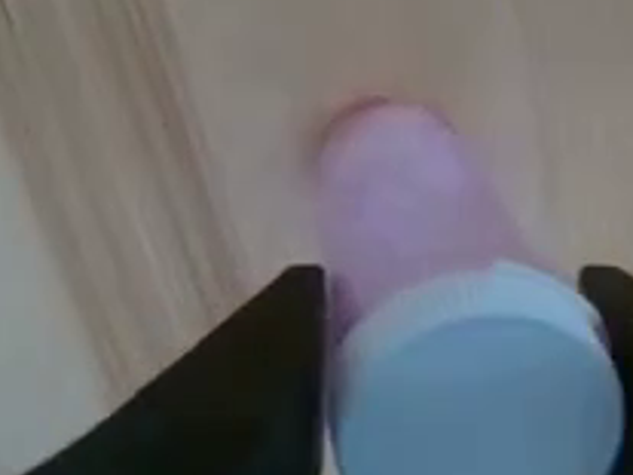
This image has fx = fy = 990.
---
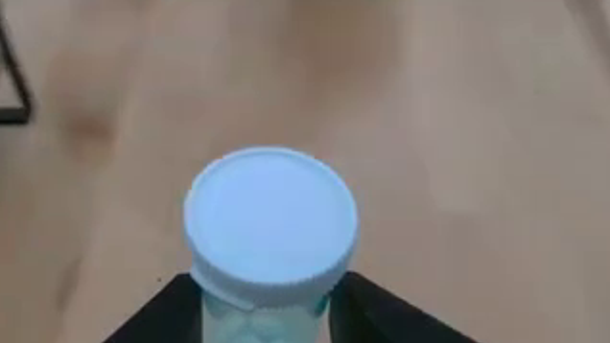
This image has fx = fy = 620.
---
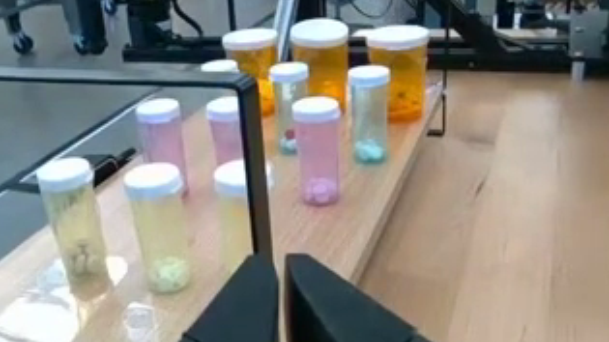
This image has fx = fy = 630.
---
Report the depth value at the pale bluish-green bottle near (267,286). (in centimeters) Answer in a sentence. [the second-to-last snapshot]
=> In camera coordinates, the pale bluish-green bottle near (267,286) has a depth of 8.8 cm.
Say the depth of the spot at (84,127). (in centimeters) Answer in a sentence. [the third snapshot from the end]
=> Along the camera's viewing axis, the spot at (84,127) is 14.3 cm out.
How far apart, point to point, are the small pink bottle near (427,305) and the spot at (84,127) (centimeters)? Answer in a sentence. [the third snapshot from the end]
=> As the crow flies, the small pink bottle near (427,305) to the spot at (84,127) is 7.8 cm.
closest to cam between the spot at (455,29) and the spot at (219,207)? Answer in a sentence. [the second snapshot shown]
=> Looking at the spot at (455,29) and the spot at (219,207), what sits nearer the lens is the spot at (219,207).
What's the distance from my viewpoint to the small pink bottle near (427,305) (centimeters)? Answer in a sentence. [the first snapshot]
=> The small pink bottle near (427,305) sits 8.1 cm from the camera.
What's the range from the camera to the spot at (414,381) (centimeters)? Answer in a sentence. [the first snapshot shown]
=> Seen from the camera, the spot at (414,381) lies at a depth of 8.1 cm.
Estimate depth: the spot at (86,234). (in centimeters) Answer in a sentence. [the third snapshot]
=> The picture puts the spot at (86,234) at a depth of 31.6 cm.
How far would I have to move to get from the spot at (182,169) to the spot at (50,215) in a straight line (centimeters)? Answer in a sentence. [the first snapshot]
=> The spot at (50,215) lies at a distance from the spot at (182,169) of about 2.1 cm.
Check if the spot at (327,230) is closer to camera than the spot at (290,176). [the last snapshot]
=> yes
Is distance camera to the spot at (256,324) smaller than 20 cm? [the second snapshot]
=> yes
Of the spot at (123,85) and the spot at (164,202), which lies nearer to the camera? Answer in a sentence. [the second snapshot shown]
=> Of the spot at (123,85) and the spot at (164,202), nearest the camera position is the spot at (164,202).
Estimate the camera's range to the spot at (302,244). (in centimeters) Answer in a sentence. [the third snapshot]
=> The z-distance from the camera to the spot at (302,244) is 34.2 cm.
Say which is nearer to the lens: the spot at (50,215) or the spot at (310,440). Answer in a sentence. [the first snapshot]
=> Looking at the spot at (50,215) and the spot at (310,440), the camera sits closer to the spot at (310,440).
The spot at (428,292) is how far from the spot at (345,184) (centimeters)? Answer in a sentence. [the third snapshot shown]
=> From the spot at (345,184) to the spot at (428,292) it is 8.4 cm.
